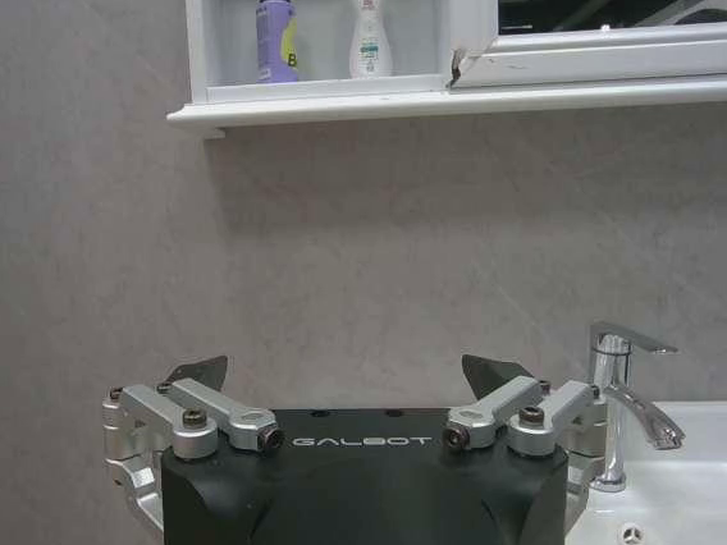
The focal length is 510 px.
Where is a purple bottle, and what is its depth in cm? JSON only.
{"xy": [277, 30], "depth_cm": 55.4}
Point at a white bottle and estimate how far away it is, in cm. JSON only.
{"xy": [369, 14], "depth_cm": 55.8}
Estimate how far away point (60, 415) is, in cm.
71.0
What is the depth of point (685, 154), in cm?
60.9
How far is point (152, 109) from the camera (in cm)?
65.5
